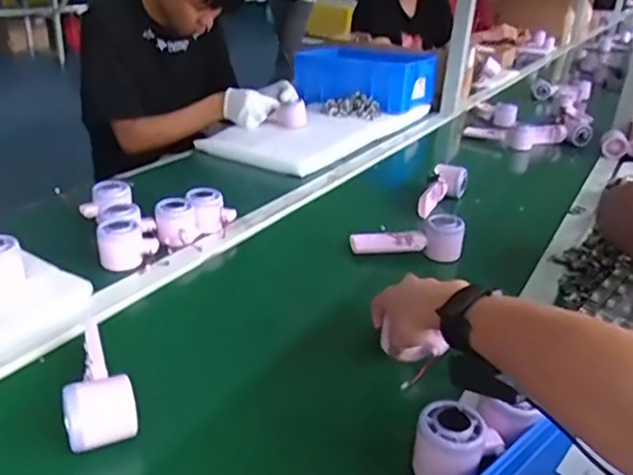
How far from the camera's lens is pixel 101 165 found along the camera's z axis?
158.4 centimetres

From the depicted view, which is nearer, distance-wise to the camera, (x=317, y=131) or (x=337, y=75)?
(x=317, y=131)

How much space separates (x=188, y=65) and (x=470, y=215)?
91.0cm

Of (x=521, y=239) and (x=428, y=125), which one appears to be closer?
(x=521, y=239)

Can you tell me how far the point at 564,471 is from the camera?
1.663 ft

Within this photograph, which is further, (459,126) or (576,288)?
(459,126)

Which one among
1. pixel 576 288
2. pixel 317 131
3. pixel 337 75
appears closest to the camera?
pixel 576 288

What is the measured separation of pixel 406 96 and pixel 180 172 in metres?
0.641

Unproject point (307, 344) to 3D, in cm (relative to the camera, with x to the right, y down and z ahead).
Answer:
(-1.2, 15.2, 84.0)

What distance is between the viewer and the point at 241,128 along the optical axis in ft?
4.531

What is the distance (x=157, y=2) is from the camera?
1445 millimetres

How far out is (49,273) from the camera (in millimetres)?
747

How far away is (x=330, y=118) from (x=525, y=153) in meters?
0.502

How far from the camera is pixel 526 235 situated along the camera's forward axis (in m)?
1.111

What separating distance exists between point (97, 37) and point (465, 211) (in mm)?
955

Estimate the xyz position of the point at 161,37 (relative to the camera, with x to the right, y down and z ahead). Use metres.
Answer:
(-0.395, -0.508, 1.501)

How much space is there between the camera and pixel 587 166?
1507mm

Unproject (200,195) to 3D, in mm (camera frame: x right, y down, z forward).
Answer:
(-179, -65, 908)

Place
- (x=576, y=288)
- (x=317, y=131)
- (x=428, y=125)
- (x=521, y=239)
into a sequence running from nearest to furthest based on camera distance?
(x=576, y=288), (x=521, y=239), (x=317, y=131), (x=428, y=125)

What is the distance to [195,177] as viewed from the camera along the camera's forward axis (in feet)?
4.061

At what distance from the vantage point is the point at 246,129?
1.388m

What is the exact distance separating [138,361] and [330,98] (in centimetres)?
101.1

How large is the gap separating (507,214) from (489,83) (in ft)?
4.020
